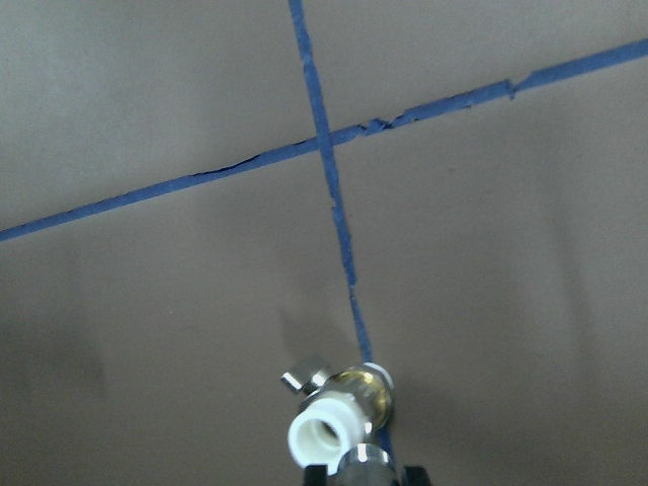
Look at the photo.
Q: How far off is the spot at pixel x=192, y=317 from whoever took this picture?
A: Around 36.7 centimeters
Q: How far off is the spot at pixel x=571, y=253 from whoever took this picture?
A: Around 26.6 centimeters
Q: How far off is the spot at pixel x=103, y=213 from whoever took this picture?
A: Around 40.2 centimeters
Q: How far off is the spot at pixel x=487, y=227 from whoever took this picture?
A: Around 28.4 centimeters
